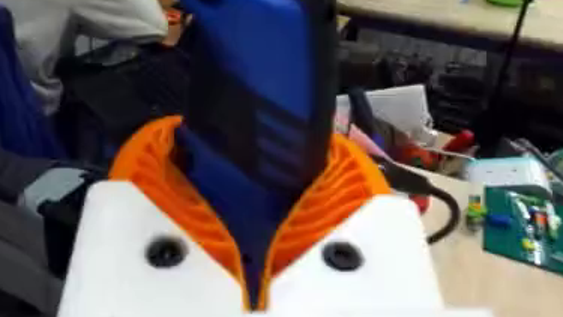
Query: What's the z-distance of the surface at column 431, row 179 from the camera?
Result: About 0.886m
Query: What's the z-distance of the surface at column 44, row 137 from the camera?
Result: About 1.155m
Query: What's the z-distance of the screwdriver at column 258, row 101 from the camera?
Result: About 0.161m
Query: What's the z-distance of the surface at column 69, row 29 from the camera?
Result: About 1.284m
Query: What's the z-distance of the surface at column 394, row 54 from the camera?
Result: About 3.150m
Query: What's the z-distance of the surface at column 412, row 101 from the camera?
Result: About 1.126m
